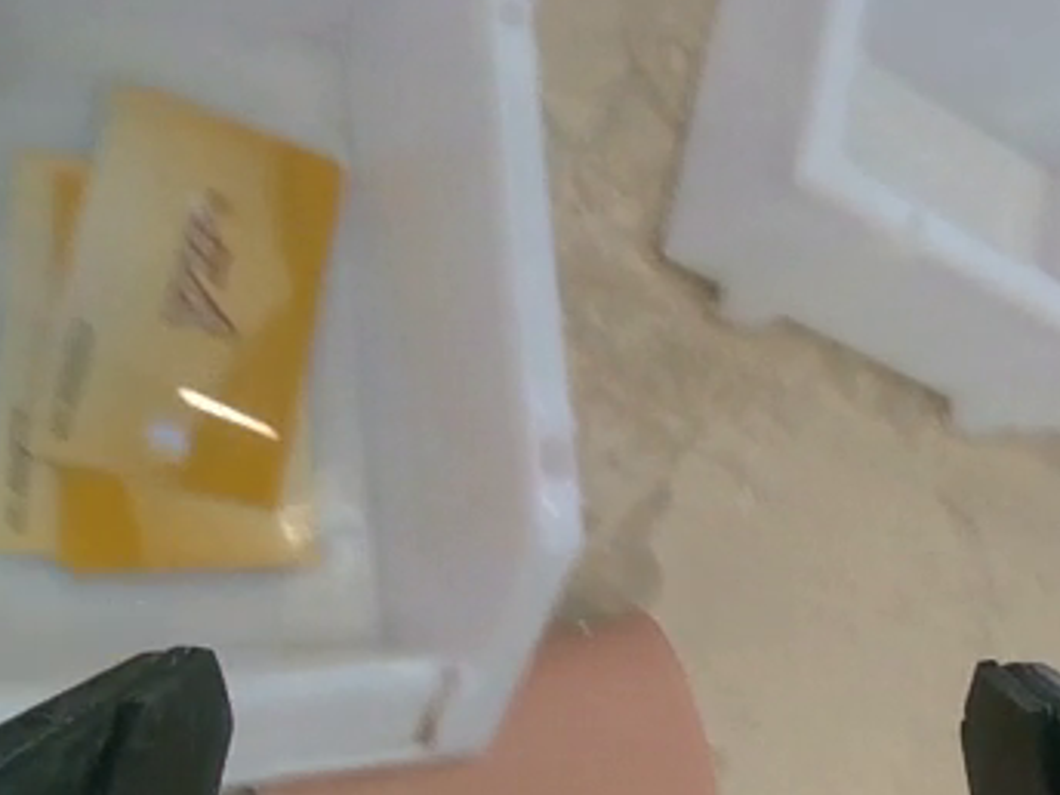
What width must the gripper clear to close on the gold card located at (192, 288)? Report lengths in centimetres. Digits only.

5.3

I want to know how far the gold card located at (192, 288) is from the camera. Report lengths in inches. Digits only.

11.6

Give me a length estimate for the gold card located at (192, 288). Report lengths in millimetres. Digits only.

84

